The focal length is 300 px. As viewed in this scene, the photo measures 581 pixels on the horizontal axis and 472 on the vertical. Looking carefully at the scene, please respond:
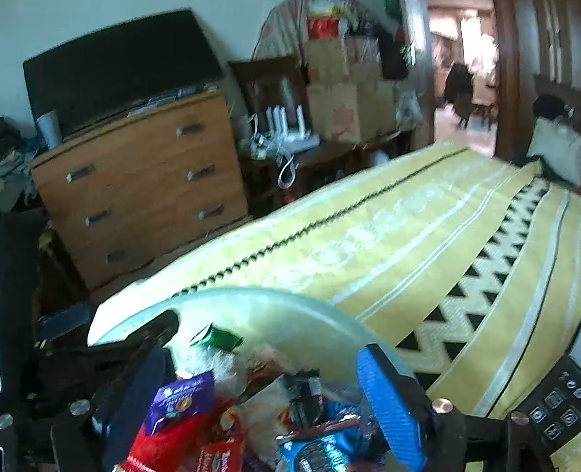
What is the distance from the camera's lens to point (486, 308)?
0.410 metres

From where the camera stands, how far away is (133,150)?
2.958ft

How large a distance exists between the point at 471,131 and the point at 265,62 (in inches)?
128.09

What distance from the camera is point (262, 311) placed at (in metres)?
0.323

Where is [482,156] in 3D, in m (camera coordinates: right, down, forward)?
(0.769, -0.337, 0.974)

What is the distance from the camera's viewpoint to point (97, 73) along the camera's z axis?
35.01 inches

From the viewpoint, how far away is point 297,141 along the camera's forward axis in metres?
1.402

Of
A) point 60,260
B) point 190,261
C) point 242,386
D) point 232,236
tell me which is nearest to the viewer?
point 242,386

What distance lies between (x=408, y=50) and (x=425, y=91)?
0.509 m

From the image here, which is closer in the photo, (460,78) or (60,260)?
(60,260)

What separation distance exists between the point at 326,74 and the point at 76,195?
134.4 cm

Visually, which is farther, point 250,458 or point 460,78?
point 460,78

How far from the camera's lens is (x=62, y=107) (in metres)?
0.821

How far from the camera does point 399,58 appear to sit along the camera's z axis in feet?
5.424

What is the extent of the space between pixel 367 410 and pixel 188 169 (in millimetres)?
1043

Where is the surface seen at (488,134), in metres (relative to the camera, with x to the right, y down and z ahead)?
(2.721, -1.446, 3.221)

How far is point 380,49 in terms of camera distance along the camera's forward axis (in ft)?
5.040

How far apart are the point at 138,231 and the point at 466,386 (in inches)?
43.36

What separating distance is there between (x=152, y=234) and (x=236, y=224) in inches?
14.78

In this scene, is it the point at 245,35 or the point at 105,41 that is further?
the point at 245,35

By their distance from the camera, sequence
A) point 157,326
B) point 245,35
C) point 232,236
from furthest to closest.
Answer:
point 245,35
point 232,236
point 157,326

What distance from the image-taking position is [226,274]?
525 mm

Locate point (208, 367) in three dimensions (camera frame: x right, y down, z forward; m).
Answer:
(-0.081, 0.132, 0.267)
